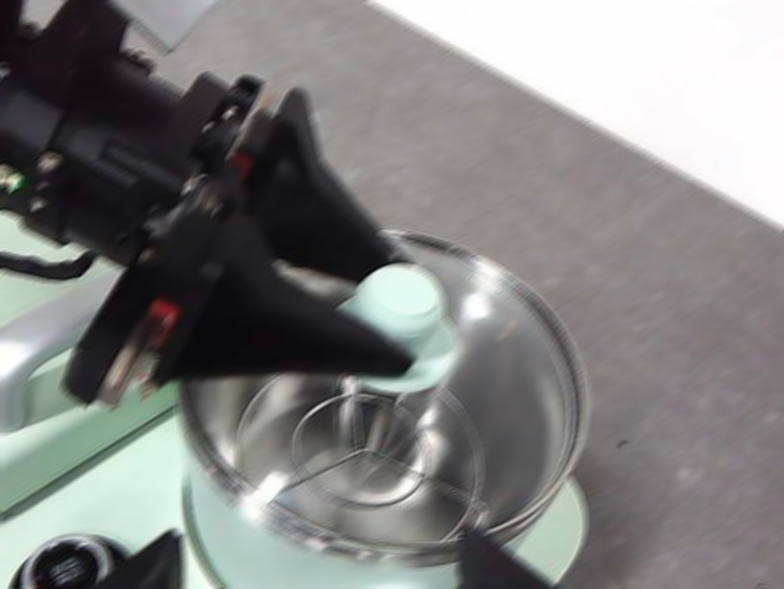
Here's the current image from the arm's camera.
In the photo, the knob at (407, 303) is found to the right of the gripper.
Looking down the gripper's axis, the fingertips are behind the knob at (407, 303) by 153 millimeters.
